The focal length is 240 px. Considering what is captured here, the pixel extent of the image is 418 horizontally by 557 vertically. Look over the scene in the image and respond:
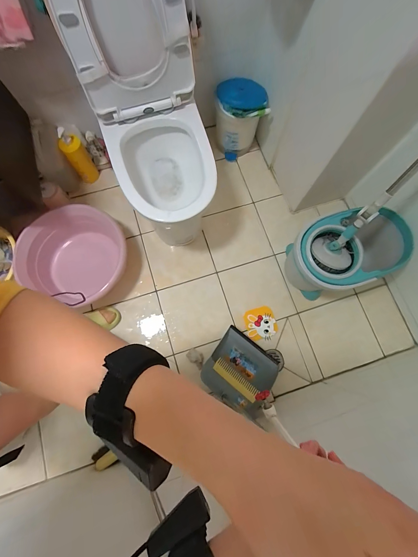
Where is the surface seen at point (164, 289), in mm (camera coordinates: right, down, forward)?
(-219, 54, 1191)

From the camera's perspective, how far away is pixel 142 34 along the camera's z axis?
769 mm

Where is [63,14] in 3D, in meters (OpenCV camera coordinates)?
(-0.376, -0.681, 0.621)

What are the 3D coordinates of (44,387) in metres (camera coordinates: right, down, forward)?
(-0.120, 0.079, 0.175)

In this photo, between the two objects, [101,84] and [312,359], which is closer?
[101,84]

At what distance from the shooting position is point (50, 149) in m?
1.128

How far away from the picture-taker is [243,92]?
3.687 feet

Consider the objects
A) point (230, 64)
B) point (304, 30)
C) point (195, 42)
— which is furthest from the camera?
point (230, 64)

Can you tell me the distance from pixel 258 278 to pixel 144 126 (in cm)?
82.1

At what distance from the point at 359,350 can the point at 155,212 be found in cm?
111.0

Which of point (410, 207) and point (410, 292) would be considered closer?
point (410, 207)

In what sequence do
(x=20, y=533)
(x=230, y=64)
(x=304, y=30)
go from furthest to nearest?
(x=230, y=64), (x=304, y=30), (x=20, y=533)

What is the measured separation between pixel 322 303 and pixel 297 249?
38.8 centimetres

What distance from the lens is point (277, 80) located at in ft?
3.555

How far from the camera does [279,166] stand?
4.406 feet

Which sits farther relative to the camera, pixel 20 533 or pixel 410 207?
pixel 410 207

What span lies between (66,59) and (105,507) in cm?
145.7

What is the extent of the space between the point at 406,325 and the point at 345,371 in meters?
0.389

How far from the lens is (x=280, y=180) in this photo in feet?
4.428

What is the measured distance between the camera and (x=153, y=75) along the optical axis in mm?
801

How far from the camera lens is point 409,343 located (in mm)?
1145

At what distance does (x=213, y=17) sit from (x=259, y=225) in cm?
83.4

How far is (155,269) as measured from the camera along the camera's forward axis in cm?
122.2
